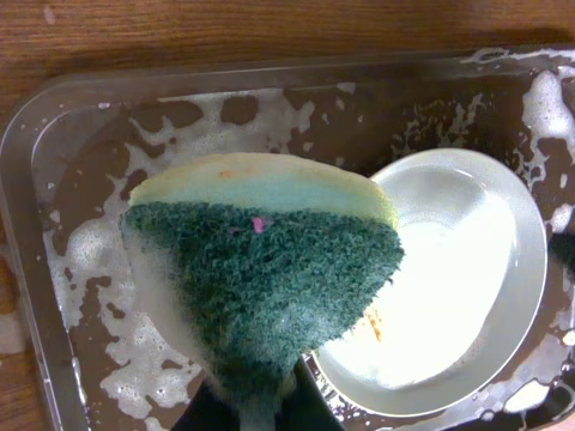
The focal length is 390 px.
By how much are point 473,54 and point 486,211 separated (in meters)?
0.11

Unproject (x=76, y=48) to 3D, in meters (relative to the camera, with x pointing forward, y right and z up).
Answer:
(0.195, -0.111, 0.088)

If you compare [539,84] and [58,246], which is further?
[539,84]

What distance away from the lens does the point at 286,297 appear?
7.3 cm

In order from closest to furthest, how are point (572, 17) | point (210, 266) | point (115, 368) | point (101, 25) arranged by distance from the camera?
point (210, 266) → point (101, 25) → point (115, 368) → point (572, 17)

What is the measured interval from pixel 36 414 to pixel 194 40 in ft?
0.78

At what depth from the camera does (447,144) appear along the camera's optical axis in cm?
27.2

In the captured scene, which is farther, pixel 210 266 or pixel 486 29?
pixel 486 29

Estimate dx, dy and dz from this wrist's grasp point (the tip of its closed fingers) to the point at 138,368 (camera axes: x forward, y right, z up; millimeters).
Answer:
(137, -84, -60)

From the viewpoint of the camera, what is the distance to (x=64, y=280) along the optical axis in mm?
210

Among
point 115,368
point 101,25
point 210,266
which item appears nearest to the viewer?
point 210,266

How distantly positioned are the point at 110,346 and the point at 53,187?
99 millimetres

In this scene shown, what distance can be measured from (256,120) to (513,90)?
186 millimetres

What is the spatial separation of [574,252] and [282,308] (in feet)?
0.81

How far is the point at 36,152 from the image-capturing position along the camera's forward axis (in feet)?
0.64

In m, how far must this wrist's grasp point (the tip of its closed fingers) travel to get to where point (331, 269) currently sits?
0.04

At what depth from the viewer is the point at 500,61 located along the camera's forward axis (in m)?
0.26

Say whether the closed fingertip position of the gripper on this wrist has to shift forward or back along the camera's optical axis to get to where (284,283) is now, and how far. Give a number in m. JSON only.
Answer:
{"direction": "back", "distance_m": 0.022}

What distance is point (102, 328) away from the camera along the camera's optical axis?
0.22 m

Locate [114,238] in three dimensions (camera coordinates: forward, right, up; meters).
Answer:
(0.215, -0.099, -0.013)

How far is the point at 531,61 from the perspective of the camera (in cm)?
27.3

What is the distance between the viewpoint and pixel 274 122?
232mm

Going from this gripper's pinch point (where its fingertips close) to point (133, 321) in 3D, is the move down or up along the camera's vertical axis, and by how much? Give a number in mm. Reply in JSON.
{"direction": "down", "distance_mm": 30}

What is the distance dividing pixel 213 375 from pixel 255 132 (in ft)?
0.57

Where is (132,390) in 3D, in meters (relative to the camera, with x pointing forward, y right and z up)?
(0.234, -0.096, -0.109)

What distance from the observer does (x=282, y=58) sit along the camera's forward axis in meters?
0.23
